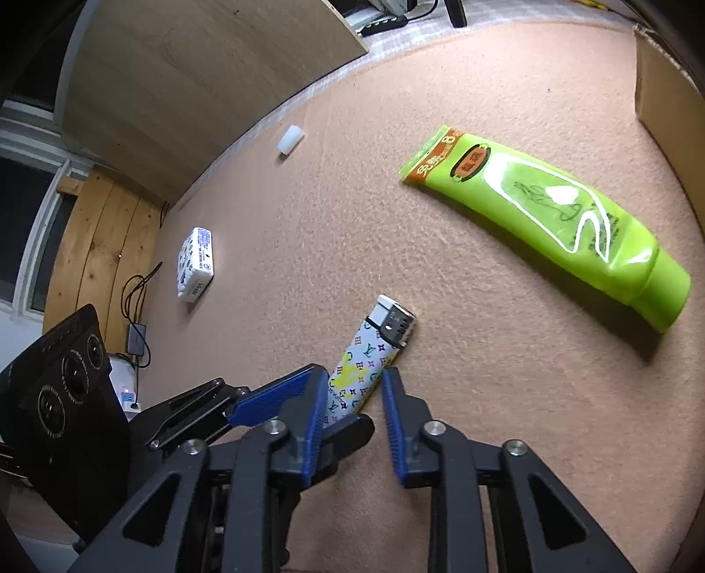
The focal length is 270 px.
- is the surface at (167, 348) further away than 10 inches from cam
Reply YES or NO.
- YES
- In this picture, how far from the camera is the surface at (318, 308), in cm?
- Roughly 16.4 centimetres from the viewpoint.
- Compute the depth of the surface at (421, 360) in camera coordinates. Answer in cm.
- Roughly 12.1 centimetres from the viewpoint.
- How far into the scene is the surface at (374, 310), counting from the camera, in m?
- 0.130 metres from the camera.
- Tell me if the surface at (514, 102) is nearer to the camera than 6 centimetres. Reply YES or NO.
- NO
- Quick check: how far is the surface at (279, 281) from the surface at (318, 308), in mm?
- About 48 millimetres apart.
